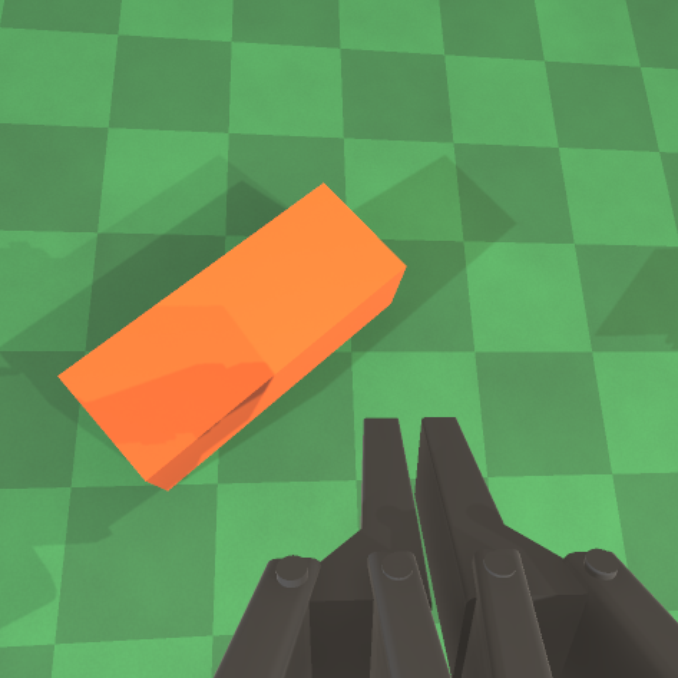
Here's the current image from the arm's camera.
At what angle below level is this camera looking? About 69°.
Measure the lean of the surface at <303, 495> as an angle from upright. About 90°.
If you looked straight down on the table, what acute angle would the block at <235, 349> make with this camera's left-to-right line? About 43°.
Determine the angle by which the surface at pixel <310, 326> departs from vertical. About 90°.
